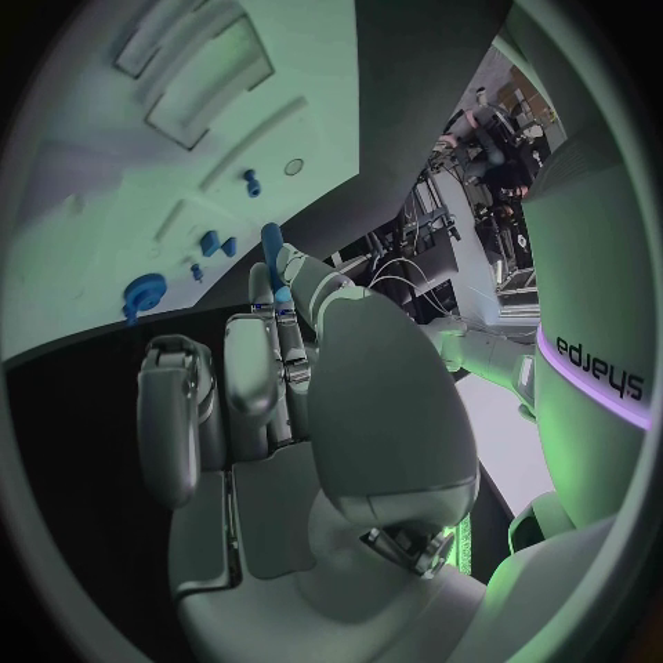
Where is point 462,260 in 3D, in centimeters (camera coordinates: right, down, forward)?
(232.8, -97.4, 261.8)

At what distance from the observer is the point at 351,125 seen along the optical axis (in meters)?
0.154

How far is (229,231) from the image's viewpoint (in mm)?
207

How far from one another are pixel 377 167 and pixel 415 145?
7.5cm

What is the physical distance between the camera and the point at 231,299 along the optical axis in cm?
49.5

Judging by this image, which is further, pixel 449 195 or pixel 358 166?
pixel 449 195

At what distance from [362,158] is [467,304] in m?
3.576

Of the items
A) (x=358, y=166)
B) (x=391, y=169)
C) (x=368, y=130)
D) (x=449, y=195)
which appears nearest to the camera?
(x=368, y=130)

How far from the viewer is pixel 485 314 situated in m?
2.711

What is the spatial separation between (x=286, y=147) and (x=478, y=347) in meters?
0.486

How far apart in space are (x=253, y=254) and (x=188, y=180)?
218 mm

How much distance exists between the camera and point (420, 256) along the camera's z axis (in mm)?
1386

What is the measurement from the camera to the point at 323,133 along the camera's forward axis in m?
0.150

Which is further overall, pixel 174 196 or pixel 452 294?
pixel 452 294

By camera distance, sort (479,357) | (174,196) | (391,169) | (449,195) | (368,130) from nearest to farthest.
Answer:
1. (174,196)
2. (368,130)
3. (391,169)
4. (479,357)
5. (449,195)

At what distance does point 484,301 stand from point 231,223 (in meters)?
3.890

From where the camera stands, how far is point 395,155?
24.6cm

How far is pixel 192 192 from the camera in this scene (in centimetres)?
12.5

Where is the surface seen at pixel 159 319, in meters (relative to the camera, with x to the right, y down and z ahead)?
(-0.356, -0.019, 0.301)

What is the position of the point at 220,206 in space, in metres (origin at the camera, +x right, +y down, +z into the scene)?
(-0.112, -0.105, 0.160)

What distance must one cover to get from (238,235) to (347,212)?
0.253 meters

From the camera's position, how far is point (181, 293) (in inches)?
10.56

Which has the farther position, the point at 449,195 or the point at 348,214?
the point at 449,195
